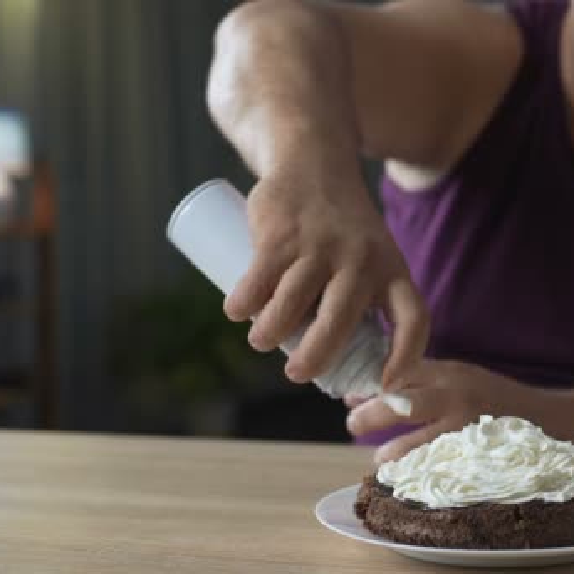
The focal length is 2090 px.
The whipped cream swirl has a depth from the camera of 5 feet.
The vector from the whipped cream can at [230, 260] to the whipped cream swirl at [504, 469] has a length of 1 foot.
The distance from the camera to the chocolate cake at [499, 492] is 5 feet.
